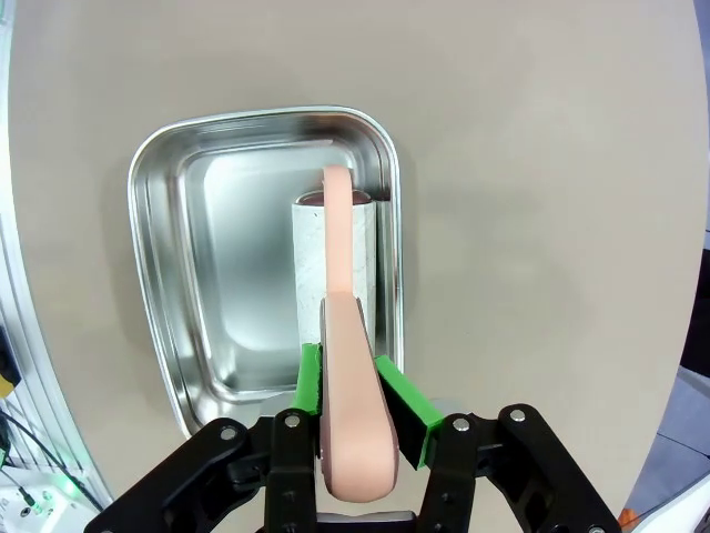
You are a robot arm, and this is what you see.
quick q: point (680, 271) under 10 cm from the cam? No
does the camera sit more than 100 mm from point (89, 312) Yes
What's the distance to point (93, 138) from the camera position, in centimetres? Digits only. 20.2
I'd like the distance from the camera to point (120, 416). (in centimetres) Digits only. 25.3
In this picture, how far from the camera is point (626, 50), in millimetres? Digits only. 237
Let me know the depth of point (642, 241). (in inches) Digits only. 11.2
